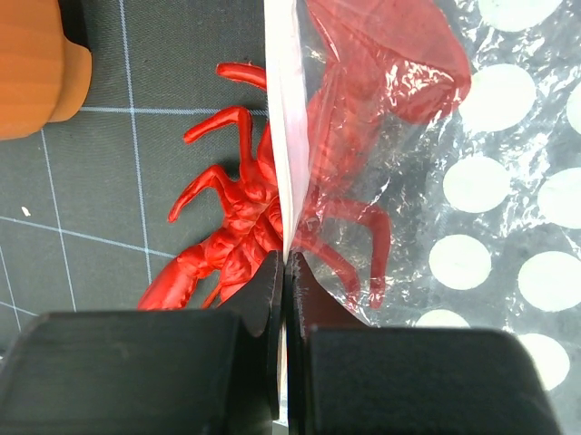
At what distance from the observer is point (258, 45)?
0.203 meters

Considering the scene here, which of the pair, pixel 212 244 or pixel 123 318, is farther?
pixel 212 244

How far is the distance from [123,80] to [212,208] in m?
0.111

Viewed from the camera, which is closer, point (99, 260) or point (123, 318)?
point (123, 318)

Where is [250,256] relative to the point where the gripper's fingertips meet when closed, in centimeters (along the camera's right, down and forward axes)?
(-2.0, 0.3, 4.1)

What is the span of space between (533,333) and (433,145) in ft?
0.365

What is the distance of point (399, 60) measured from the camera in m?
0.167

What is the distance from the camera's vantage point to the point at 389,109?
177 millimetres

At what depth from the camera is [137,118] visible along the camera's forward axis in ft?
0.829

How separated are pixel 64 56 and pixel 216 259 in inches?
6.65

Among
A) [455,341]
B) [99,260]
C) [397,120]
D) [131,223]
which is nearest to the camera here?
[455,341]

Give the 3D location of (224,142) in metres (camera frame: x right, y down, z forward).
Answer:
(-0.043, -0.048, 0.229)

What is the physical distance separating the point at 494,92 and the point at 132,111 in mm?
227

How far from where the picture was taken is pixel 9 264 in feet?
1.234

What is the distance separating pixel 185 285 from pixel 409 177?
0.549 feet

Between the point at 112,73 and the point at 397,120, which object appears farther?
the point at 112,73

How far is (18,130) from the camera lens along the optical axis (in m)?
0.239

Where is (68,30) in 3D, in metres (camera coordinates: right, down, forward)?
(-0.162, -0.136, 0.256)

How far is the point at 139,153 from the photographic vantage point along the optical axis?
0.261 metres

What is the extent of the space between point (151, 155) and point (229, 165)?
6.7 cm

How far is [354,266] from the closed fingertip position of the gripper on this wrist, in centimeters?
6.4

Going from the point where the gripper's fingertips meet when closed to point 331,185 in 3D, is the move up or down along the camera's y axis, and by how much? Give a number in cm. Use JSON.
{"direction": "up", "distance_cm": 3.5}

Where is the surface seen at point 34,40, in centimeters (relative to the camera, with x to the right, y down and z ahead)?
(-15.4, -10.6, 21.1)

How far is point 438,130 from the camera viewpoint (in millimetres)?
174

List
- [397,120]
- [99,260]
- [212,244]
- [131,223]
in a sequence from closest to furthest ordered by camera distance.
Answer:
[397,120] < [212,244] < [131,223] < [99,260]

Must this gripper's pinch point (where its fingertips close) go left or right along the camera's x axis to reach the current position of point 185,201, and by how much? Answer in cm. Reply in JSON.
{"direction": "left", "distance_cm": 6.9}

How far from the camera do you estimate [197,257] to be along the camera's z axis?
0.237 meters
